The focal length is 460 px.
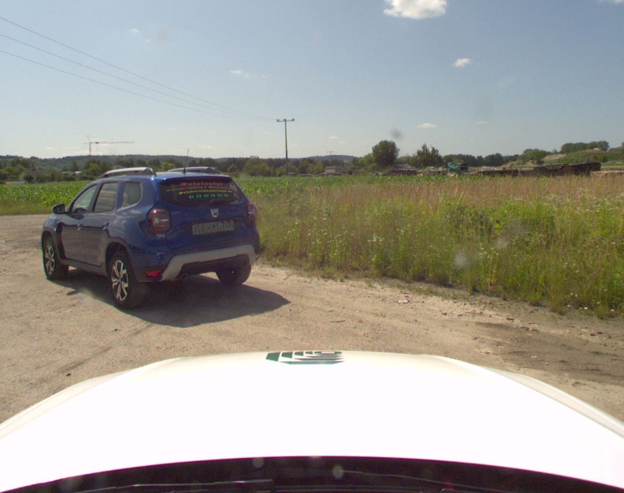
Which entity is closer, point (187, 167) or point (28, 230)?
point (187, 167)

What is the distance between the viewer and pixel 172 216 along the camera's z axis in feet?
17.3

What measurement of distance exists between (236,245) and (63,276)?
348cm

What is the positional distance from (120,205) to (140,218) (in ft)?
2.14

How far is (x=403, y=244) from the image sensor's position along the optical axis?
24.0 feet

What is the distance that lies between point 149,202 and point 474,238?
4713mm

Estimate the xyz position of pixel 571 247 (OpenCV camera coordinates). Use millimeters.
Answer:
(3187, -14, 5896)

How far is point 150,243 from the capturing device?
5.17 metres

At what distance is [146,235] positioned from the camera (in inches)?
204

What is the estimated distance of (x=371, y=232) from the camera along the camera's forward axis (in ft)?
25.1

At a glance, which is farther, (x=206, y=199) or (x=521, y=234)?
(x=521, y=234)

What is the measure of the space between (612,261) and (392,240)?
2907 millimetres

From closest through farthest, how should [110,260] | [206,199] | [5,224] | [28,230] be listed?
1. [206,199]
2. [110,260]
3. [28,230]
4. [5,224]

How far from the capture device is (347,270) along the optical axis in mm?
7191

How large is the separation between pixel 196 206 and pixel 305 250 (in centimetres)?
346

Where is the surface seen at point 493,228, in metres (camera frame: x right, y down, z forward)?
(2.63, -0.28, 6.86)

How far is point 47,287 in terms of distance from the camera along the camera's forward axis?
6.77 metres

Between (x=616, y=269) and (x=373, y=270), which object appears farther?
(x=373, y=270)

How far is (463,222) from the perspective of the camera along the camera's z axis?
28.3ft

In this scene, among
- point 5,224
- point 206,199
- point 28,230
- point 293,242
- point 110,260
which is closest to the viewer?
point 206,199

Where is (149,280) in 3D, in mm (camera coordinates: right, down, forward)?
(-1824, 355, 5238)

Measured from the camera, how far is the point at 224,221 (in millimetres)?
5634

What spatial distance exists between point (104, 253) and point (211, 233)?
65.0 inches
